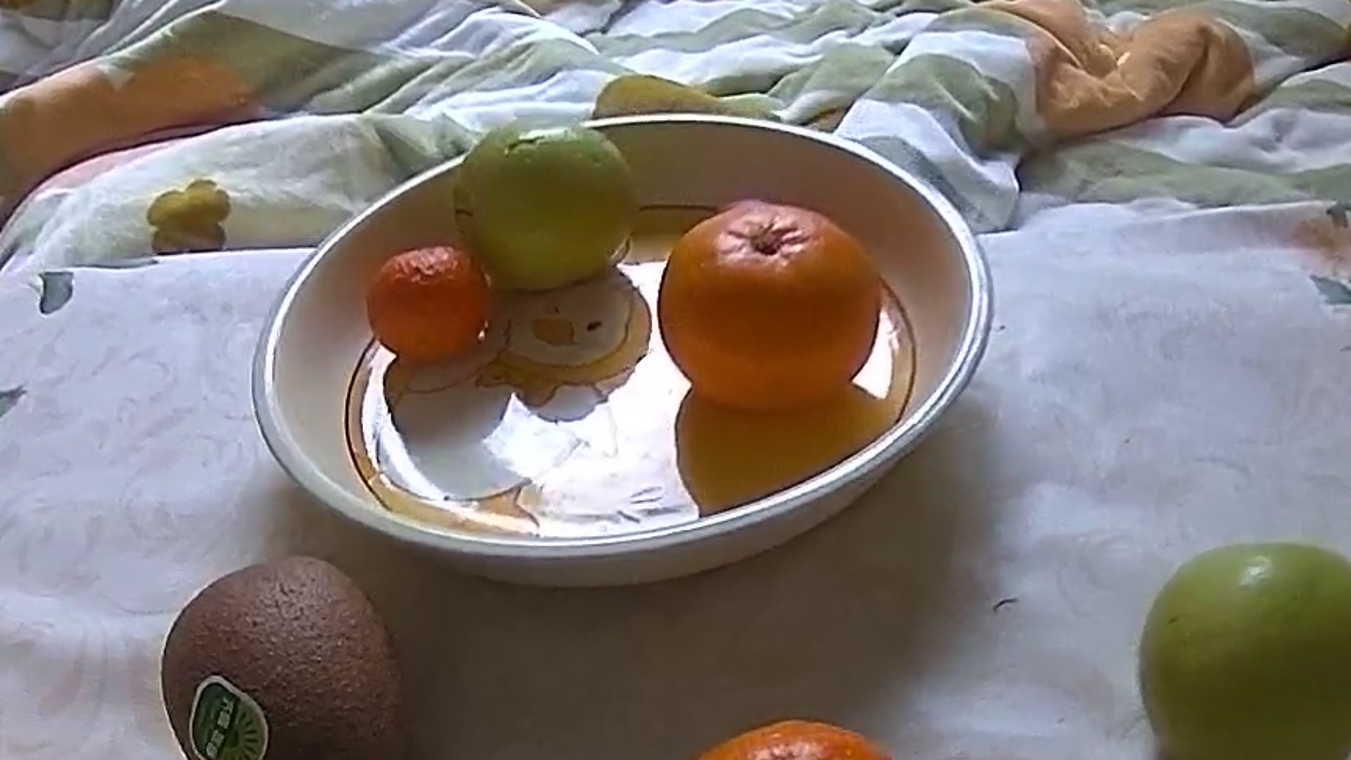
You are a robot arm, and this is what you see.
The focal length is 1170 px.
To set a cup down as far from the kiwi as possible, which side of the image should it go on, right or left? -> right
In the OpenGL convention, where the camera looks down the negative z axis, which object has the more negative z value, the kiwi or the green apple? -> the green apple
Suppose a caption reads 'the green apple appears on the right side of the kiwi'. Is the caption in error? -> no
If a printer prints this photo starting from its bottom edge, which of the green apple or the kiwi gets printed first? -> the kiwi
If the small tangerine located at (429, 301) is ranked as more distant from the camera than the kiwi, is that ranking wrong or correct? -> correct
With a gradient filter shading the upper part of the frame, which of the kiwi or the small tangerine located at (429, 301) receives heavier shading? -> the small tangerine
